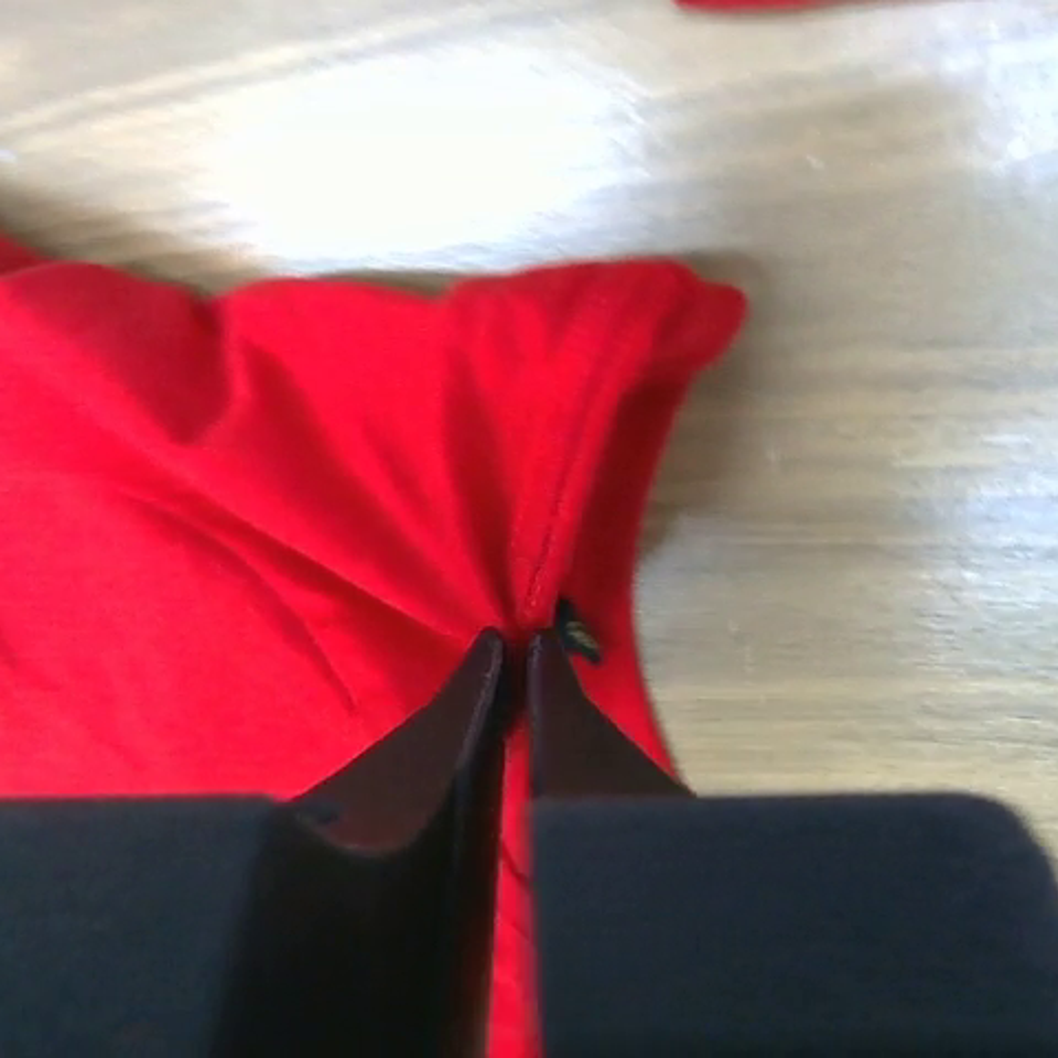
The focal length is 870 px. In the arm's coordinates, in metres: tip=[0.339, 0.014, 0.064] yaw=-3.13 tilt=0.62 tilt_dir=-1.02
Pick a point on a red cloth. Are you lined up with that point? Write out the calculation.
Red cloth: pixel (177, 538)
Going straight down, the gripper lands at: (552, 606)
Offset right in the picture ≈ -0.114 m
Offset up in the picture ≈ -0.009 m (as if seen from straight overhead; perspective puts the point's pixel above the landing spot)
Picture right, in the arm's axes = (cos(yaw), sin(yaw)) = (cos(-3.13), sin(-3.13)) = (-1.000, -0.012)
Picture up, in the arm's axes = (-sin(yaw), cos(yaw)) = (0.012, -1.000)
Move = offset right × picture right + offset up × picture up = -0.114 × (-1.000, -0.012) + (-0.009) × (0.012, -1.000) = (0.114, 0.010) m
Target = tip + move = (0.339, 0.014) + (0.114, 0.010) = (0.453, 0.024) m
Length of the move = √(0.114² + 0.010²) = 0.114 m
Lined up (within 0.02 m)? 0.114 ≥ 0.02, so no
